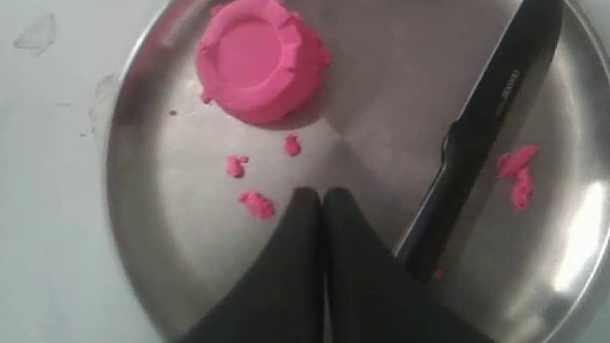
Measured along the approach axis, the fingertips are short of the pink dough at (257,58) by 0.147 m.
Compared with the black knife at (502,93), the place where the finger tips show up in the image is lower.
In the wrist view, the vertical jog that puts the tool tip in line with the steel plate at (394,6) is 0.030 m up.
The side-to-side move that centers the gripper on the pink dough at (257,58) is 0.024 m to the left.
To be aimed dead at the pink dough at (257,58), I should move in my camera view up.
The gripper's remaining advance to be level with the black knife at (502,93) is 0.142 m.
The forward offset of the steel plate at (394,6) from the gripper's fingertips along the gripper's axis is 0.186 m.
